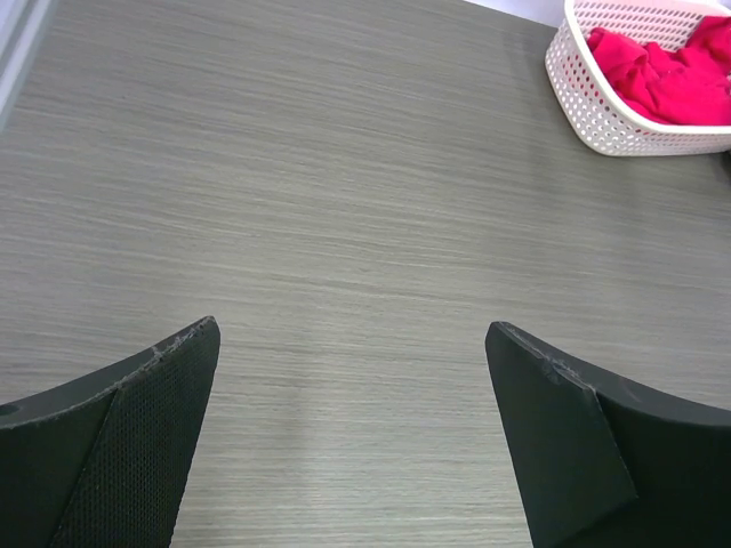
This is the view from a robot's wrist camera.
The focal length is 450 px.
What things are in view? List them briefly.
White basket, red cloth, grey surface, two black gripper fingers
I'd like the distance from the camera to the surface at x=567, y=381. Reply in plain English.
The distance between the lens and the surface at x=567, y=381 is 9.6 cm.
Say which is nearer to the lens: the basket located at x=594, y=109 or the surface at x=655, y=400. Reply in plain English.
Depth-wise, of the basket located at x=594, y=109 and the surface at x=655, y=400, the nearer is the surface at x=655, y=400.
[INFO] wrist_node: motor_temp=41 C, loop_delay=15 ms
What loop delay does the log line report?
15 ms
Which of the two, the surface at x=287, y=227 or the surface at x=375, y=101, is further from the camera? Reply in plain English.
Of the surface at x=287, y=227 and the surface at x=375, y=101, the more remote from the camera is the surface at x=375, y=101.
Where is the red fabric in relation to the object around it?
The red fabric is in the white perforated basket.
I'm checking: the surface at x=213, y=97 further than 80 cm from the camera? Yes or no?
no
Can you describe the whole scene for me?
The view looks down on a broad grey surface with a streaky, wood-like grain, most of it bare. Two dark gripper fingers reach in from the bottom corners. A pale container with small holes sits at the top right, partly out of view, with bright red cloth inside.
